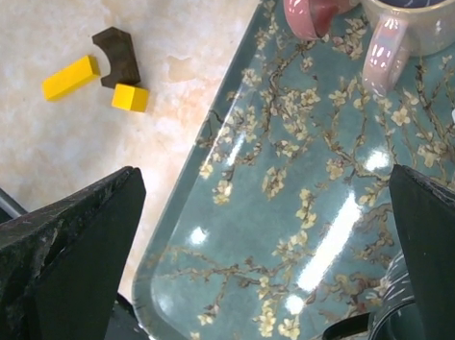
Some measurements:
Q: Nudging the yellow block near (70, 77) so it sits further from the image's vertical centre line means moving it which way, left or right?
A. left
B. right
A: A.
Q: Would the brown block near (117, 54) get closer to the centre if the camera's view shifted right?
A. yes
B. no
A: B.
